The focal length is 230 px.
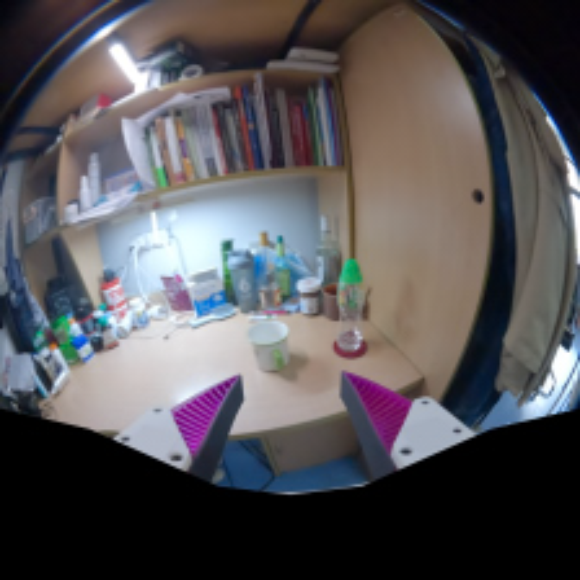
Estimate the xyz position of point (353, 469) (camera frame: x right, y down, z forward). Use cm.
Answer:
(31.0, 88.9, 80.3)

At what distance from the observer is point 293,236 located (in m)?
1.02

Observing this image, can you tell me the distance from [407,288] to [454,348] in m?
0.18

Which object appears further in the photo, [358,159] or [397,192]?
[358,159]

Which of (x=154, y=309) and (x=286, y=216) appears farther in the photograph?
(x=286, y=216)

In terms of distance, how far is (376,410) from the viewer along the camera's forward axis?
0.10m

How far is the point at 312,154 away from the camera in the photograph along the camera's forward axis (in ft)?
2.00

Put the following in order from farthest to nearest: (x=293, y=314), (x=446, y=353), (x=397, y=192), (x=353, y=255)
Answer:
(x=293, y=314)
(x=353, y=255)
(x=397, y=192)
(x=446, y=353)

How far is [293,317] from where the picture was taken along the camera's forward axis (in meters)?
0.75

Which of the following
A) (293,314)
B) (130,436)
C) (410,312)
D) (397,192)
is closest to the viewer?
(130,436)

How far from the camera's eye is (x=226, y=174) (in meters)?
0.54

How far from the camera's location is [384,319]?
0.60 meters

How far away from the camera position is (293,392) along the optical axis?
454 mm

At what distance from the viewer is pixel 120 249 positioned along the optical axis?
2.666 ft

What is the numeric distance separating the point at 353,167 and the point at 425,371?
591mm

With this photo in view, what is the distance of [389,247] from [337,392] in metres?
0.37

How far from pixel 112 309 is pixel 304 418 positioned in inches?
32.42

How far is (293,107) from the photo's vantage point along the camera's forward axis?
1.764ft

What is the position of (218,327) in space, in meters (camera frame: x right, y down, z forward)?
(-0.236, 0.127, 0.716)

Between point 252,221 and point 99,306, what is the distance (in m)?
0.76

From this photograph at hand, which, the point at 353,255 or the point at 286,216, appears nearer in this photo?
the point at 353,255

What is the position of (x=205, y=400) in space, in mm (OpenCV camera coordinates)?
(-48, 63, 112)

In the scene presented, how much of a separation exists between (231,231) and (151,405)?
0.76 meters
